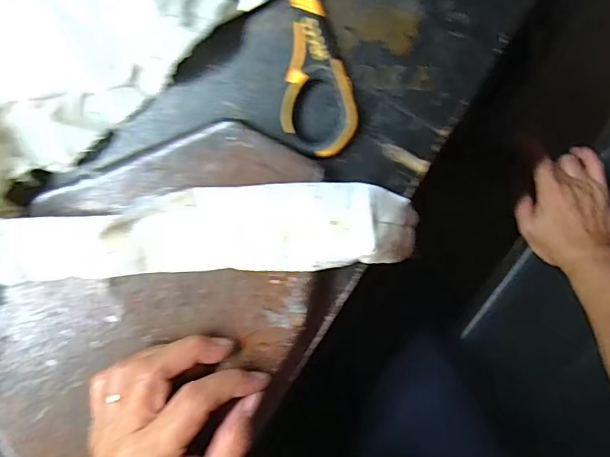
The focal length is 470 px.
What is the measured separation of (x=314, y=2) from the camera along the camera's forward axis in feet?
0.856

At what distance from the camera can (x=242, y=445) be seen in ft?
0.935

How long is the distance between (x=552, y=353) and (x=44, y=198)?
483 mm

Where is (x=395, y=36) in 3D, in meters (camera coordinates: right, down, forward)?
(0.054, -0.115, 0.271)

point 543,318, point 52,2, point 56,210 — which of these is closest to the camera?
point 52,2

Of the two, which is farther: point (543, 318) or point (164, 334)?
point (543, 318)

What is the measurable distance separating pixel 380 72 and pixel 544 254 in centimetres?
31.8

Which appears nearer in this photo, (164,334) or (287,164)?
(287,164)

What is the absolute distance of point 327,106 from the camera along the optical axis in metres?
0.281

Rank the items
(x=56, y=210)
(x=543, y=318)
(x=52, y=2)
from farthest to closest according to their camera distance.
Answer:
(x=543, y=318) → (x=56, y=210) → (x=52, y=2)

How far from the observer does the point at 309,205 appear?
0.272 metres

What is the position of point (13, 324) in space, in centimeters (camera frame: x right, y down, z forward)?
(-18.2, 5.9, 31.4)

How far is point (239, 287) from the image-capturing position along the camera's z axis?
11.57 inches

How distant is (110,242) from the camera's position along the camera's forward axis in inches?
11.20

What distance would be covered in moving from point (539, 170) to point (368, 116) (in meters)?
0.283

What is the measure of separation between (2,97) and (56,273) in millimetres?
111

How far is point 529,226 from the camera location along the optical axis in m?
0.491

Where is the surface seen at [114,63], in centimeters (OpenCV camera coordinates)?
(-11.1, -9.8, 27.8)

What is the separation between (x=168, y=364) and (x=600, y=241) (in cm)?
42.0

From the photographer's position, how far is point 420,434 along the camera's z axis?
44.6 centimetres

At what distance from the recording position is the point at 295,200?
271 millimetres

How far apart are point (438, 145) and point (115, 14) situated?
0.200m
